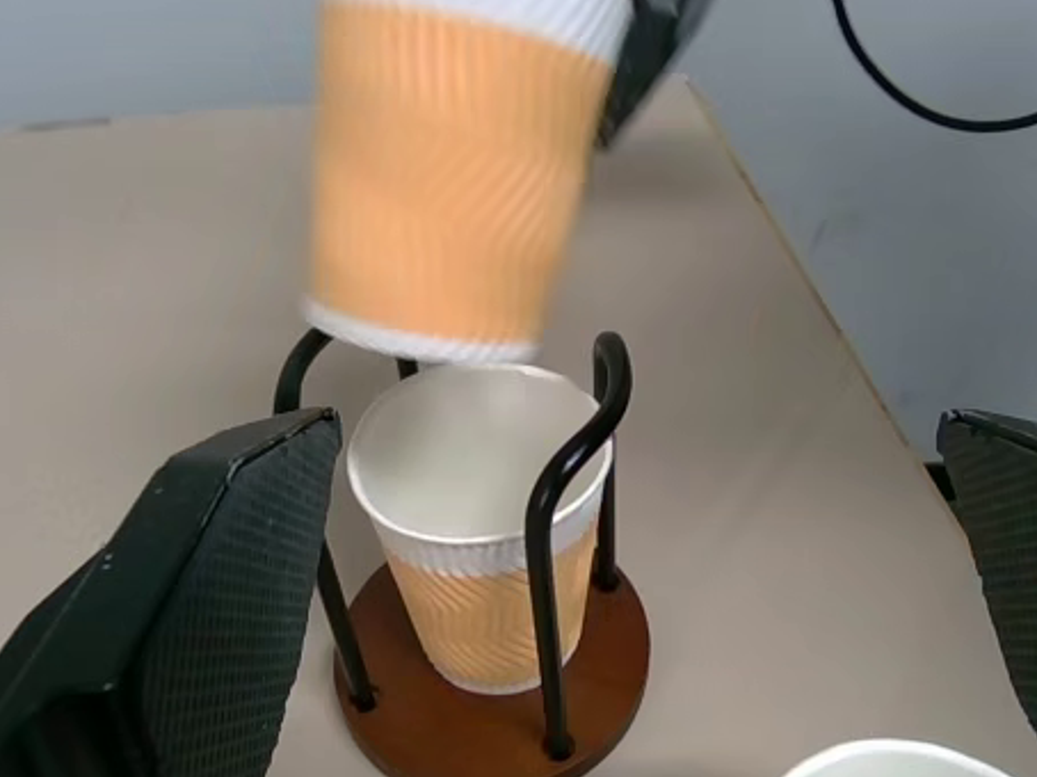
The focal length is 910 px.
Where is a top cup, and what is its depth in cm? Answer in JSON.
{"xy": [476, 21], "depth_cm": 18.2}
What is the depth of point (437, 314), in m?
0.204
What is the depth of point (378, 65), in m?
0.188
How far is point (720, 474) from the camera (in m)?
0.370
